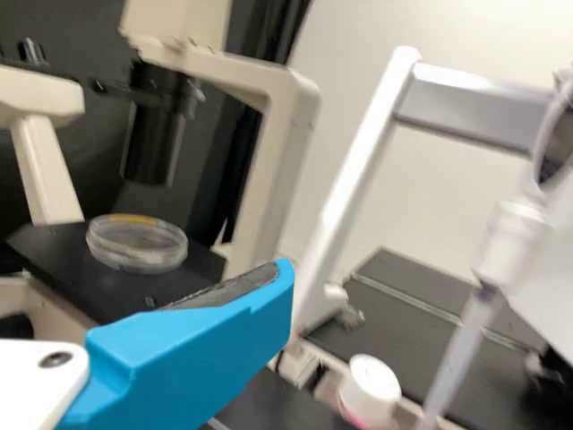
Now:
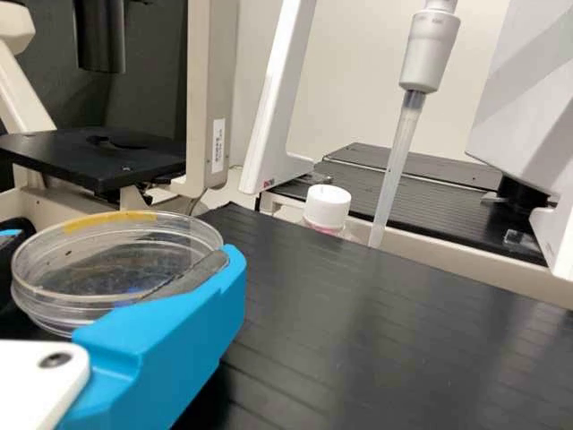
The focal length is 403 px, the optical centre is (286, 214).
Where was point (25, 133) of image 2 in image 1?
[48, 226]
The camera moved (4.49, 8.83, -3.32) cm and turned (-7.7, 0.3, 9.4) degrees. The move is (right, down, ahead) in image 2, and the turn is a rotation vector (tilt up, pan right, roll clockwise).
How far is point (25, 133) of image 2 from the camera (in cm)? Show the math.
Same point in image 1: (48, 226)
Lens distortion: small
Corrected for the turn = (48, 226) rotated by (7.7, -0.3, -9.4) degrees = (46, 211)
Parallax in y = 211 - 133 = 78 px
Pixels from centre = 211 - 214 = -3 px
Depth = (focal length * move down - pixels from centre * move ahead) / parallax = (403 * 8.83 - (-3) * (-3.32)) / 78 = (3558.49 - 9.96) / 78 = 3548.53 / 78 = 45.5 cm
